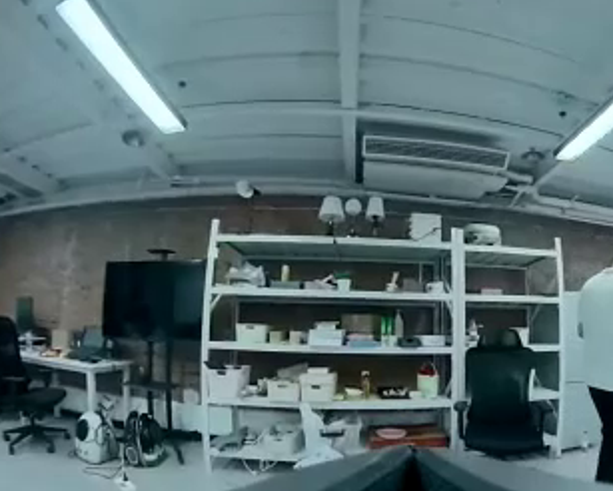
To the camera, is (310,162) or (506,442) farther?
(310,162)

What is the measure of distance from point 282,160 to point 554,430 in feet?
12.608

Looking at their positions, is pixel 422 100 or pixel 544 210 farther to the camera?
pixel 544 210

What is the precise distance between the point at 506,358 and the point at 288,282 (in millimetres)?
1818

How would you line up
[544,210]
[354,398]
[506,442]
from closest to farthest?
[506,442] → [354,398] → [544,210]

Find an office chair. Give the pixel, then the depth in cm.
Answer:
(502, 400), 167.2 cm

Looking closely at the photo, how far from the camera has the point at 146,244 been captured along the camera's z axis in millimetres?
3650

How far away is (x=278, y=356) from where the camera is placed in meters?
2.823

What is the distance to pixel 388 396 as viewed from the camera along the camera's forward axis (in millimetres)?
2125

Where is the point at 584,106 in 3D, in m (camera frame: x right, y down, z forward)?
(1.995, -1.209, 1.647)

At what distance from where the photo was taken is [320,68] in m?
2.121

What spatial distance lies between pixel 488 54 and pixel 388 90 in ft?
2.515

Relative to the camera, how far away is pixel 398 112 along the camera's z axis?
7.246 feet

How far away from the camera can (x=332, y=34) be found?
71.40 inches

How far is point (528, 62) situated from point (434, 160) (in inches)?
42.42

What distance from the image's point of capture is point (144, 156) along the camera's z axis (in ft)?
10.769

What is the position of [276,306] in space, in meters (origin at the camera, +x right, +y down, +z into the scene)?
(-0.307, 0.588, 3.018)

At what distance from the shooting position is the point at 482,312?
2.565 meters
